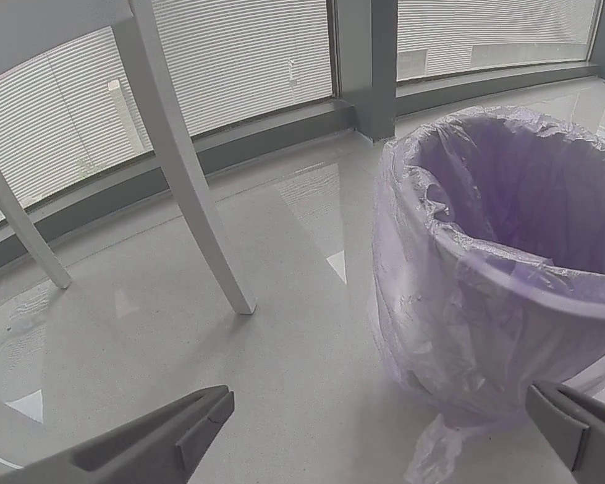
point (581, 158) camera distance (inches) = 7.8
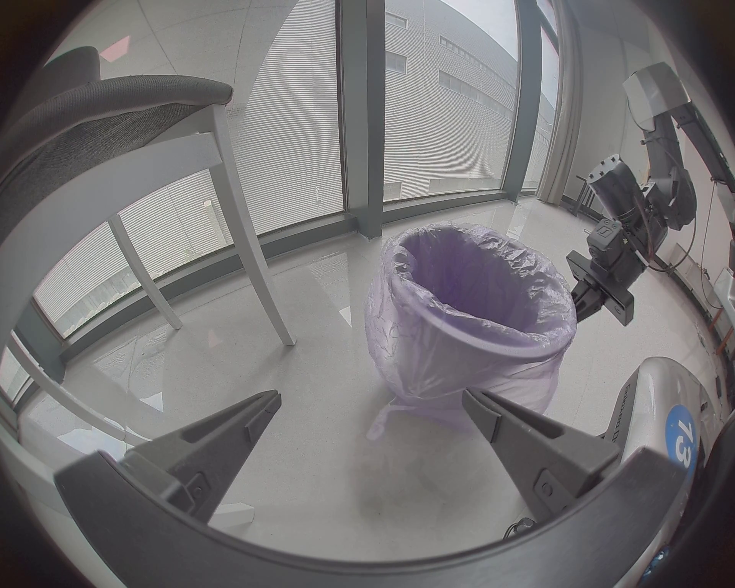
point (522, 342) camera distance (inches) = 4.4
